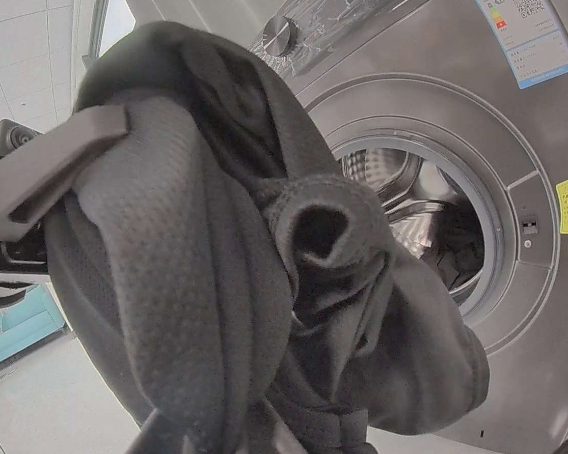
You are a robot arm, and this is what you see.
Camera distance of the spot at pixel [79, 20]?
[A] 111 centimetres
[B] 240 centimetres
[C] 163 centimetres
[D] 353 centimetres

[C] 163 centimetres

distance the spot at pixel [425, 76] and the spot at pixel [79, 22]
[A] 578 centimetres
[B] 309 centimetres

[B] 309 centimetres

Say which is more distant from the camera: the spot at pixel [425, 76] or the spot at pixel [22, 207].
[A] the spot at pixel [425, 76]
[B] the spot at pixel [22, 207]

[A] the spot at pixel [425, 76]

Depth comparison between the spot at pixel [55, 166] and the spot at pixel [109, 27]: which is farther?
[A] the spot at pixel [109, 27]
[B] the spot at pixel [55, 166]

[A] the spot at pixel [109, 27]

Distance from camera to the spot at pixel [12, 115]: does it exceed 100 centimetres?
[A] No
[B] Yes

[B] Yes

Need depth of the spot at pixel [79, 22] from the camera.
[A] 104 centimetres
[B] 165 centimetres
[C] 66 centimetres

[B] 165 centimetres

